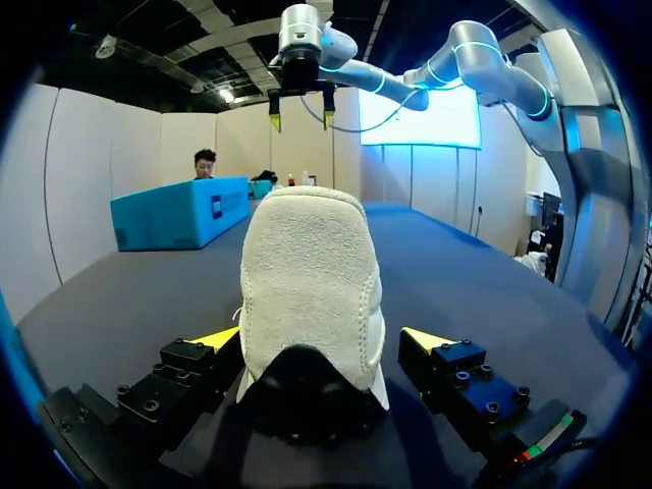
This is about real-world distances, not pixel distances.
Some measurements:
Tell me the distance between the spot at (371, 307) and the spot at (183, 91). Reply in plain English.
The distance of the spot at (371, 307) from the spot at (183, 91) is about 5.775 meters.

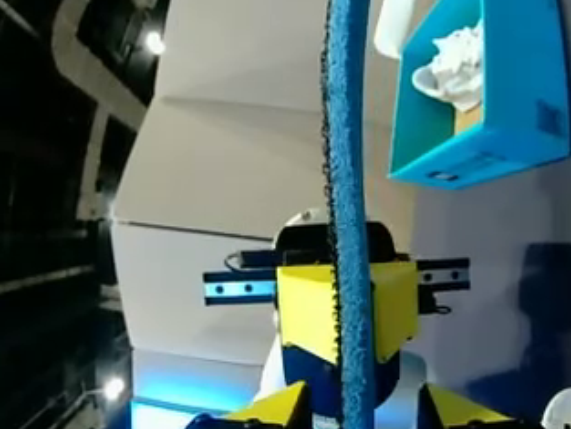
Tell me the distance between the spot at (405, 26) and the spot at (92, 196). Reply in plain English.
The distance of the spot at (405, 26) from the spot at (92, 196) is about 5.082 meters.

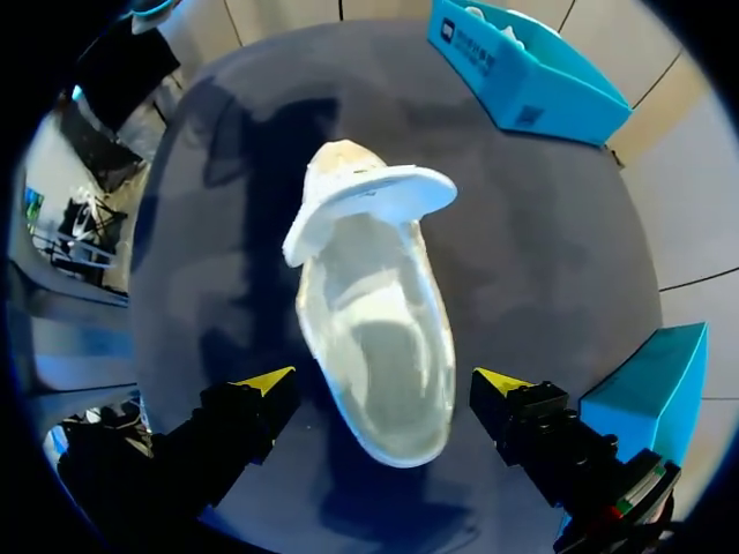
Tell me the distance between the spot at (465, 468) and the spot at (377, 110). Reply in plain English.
The distance of the spot at (465, 468) from the spot at (377, 110) is about 0.483 meters.

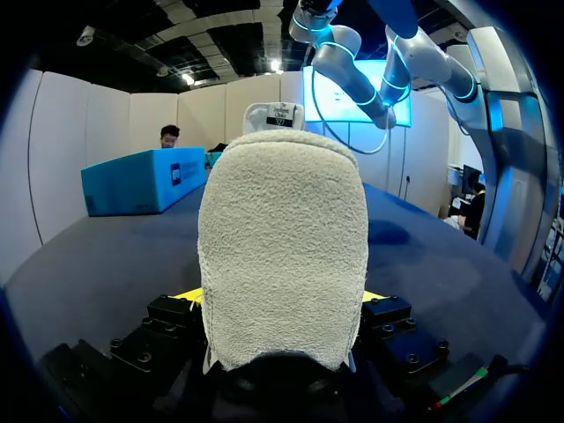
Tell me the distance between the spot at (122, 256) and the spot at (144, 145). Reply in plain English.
The distance of the spot at (122, 256) from the spot at (144, 145) is about 2.480 meters.

